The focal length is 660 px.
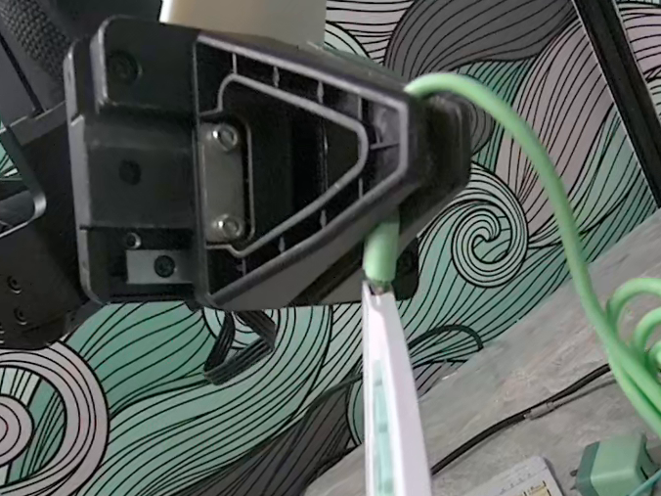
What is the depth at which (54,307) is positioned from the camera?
28.8cm

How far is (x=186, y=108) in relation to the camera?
0.189 metres

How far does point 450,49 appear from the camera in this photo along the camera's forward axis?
2.650ft

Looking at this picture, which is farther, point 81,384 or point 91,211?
point 81,384

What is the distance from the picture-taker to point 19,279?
28.6 centimetres

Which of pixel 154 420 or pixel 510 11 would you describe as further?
pixel 510 11

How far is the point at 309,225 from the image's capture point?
16.0 cm

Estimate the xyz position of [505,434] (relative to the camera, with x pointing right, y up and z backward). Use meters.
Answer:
(0.160, -0.158, -0.568)

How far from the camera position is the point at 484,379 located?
2.252ft

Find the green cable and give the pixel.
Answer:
(555, 200)

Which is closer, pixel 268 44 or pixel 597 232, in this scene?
pixel 268 44

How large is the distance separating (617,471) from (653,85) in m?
0.582

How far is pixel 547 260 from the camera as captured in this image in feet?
2.713

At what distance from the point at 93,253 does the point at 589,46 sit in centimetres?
80.2

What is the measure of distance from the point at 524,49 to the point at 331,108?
737 millimetres

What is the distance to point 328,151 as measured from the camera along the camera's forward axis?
17.5cm

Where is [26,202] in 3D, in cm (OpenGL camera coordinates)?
(-11.9, 1.4, -28.7)

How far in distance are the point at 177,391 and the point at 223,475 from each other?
0.340ft
